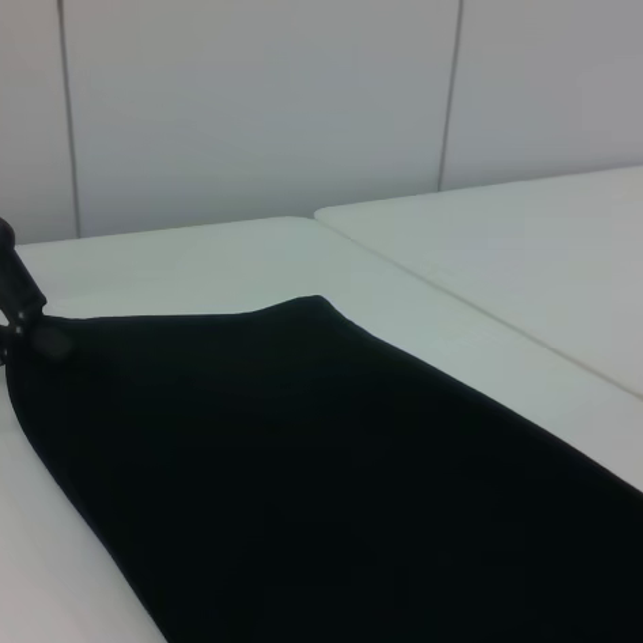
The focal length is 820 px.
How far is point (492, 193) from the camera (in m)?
0.880
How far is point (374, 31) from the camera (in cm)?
78.8
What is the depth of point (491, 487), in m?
0.385
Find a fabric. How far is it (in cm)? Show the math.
Position in the image: (292, 485)
Edges: (54, 476), (610, 473)
Size in the image = √((610 - 54)² + (476 - 473)²) = 556 px
Physical size ≈ 26.4 cm
Depth = focal length · physical size / size in the image = 820 · 26.4 / 556 = 38.9 cm
